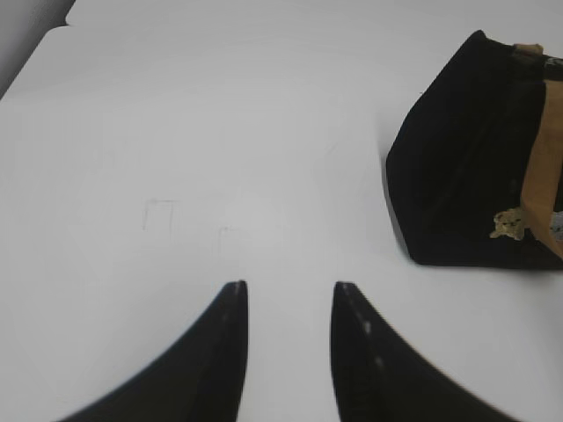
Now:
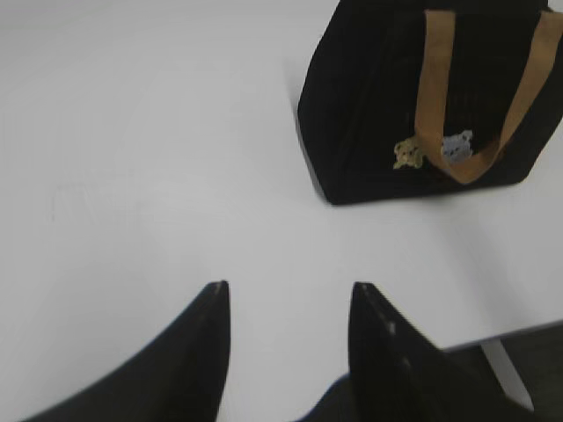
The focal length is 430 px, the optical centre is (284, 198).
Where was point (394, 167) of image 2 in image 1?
[491, 236]
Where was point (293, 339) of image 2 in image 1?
hidden
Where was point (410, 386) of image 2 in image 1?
on the gripper
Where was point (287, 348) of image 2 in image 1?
hidden
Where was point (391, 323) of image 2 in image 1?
on the gripper
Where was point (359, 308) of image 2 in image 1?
on the gripper
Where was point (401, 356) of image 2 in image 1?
on the gripper
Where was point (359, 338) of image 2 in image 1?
on the gripper
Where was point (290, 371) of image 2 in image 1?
hidden
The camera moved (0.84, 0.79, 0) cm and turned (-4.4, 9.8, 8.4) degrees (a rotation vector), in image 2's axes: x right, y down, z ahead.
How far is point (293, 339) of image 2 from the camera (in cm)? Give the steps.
Same point in image 1: hidden, so can't triangulate
Depth ~ 30.0 cm
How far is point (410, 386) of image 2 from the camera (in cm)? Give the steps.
Same point in image 1: it moves with the camera, so can't triangulate
Depth ~ 7.1 cm
